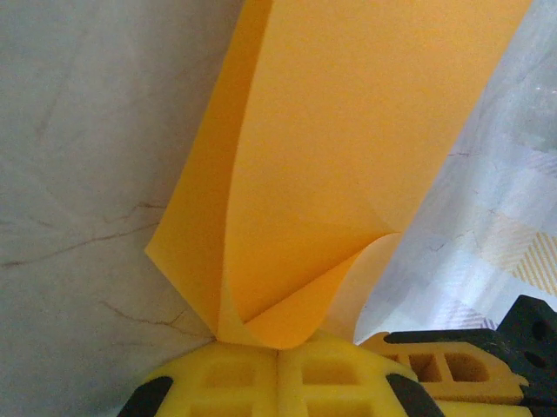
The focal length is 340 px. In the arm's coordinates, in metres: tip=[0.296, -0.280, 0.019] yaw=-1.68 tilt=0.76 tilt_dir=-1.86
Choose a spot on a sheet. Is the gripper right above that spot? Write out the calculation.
Sheet: pixel (349, 130)
Where the gripper would land: (270, 333)
Error right in the image ≈ 0.022 m
Error up in the image ≈ 0.053 m
Image right, in the arm's axes = (cos(yaw), sin(yaw)) = (cos(-1.68), sin(-1.68)) = (-0.109, -0.994)
Image up, in the arm's axes = (-sin(yaw), cos(yaw)) = (0.994, -0.109)
Move = error right * image right + error up * image up = 0.022 * (-0.109, -0.994) + 0.053 * (0.994, -0.109) = (0.050, -0.028) m
New position = tip + move = (0.296, -0.280) + (0.050, -0.028) = (0.346, -0.308) m
Distance to move = sqrt(0.050^2 + (-0.028)^2) = 0.057 m
Lined up (within 0.02 m)? 0.057 >= 0.02, so no
